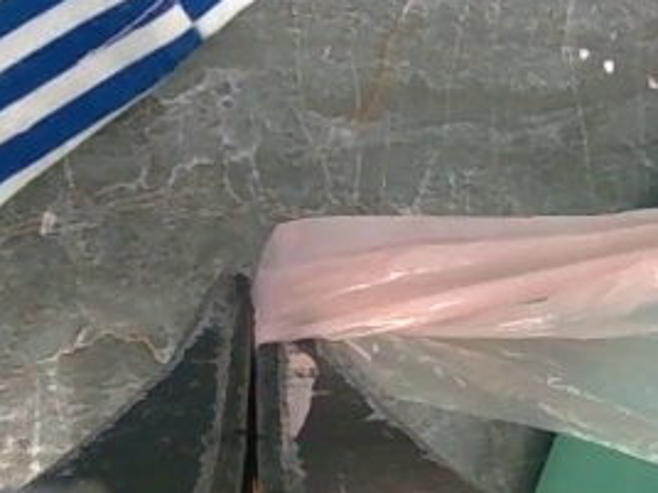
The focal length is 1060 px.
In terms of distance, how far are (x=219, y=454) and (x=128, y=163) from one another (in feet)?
0.309

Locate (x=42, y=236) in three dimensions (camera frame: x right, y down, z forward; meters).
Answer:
(-0.046, -0.002, 0.169)

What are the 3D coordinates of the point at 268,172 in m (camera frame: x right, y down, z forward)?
(-0.011, -0.013, 0.188)

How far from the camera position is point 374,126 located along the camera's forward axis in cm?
19.7

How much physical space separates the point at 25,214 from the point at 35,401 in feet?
0.102

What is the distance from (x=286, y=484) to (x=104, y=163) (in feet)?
0.334

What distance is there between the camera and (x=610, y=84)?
0.225 meters

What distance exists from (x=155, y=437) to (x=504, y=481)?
0.145 m

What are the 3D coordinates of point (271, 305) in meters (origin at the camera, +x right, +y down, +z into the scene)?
(-0.008, 0.008, 0.140)

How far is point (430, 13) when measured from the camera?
0.654 ft

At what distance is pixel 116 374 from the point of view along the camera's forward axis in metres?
0.180

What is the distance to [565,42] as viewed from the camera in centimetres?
21.7

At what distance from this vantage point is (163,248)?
0.591 feet

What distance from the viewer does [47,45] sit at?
0.159 m

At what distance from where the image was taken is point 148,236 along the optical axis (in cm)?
17.8

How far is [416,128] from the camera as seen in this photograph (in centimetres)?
20.2
